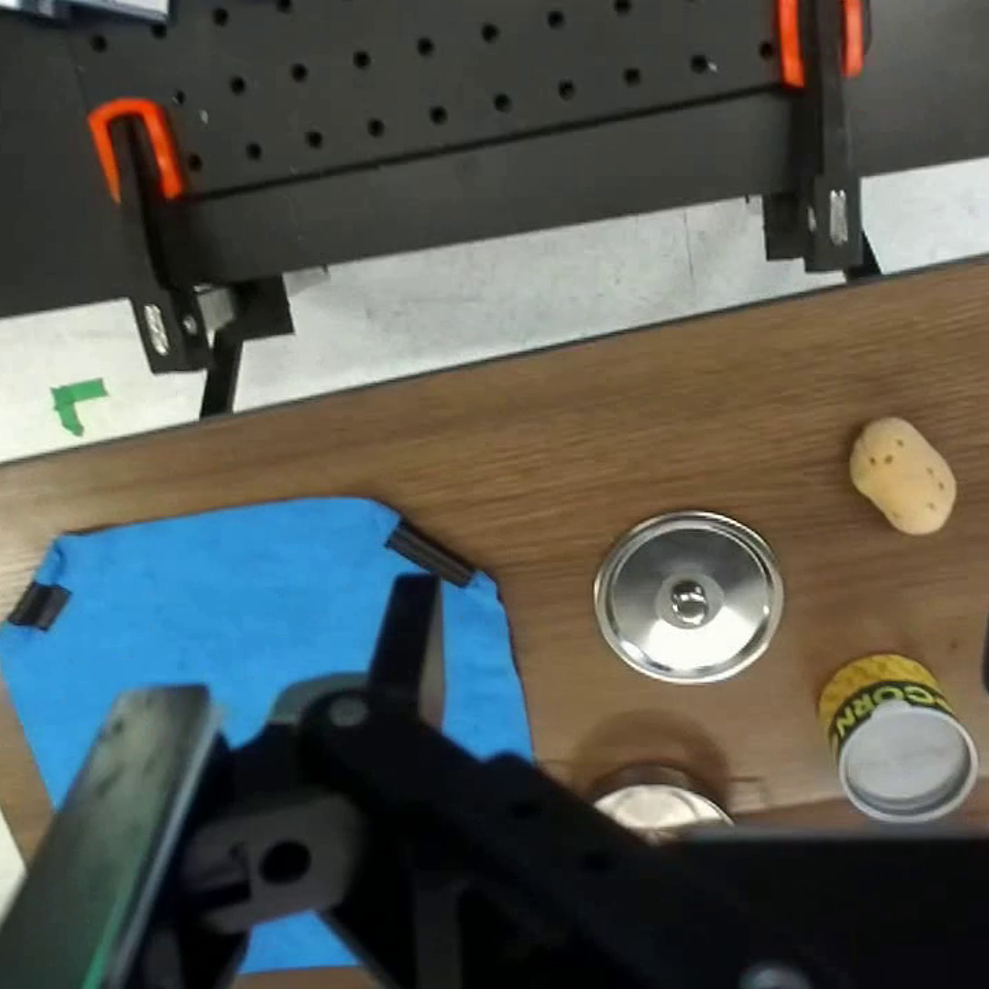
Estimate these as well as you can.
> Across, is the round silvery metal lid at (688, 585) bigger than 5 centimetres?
Yes.
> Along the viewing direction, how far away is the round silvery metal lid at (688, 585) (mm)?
530 millimetres.
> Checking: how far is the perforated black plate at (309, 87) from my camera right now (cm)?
40.3 centimetres.
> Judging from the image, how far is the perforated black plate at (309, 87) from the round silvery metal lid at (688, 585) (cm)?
29.8 centimetres.
